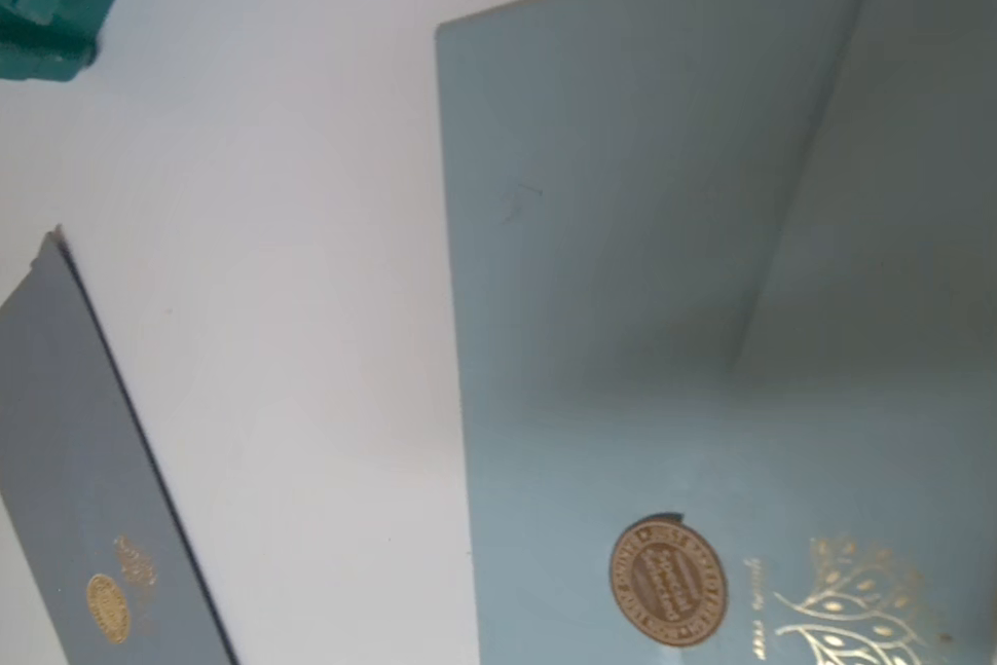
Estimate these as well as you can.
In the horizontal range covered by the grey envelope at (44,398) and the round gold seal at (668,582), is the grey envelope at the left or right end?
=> left
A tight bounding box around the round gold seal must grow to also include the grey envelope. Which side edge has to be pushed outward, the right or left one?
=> left
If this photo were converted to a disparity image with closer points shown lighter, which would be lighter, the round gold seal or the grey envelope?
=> the round gold seal
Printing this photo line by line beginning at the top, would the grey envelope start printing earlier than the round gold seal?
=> yes
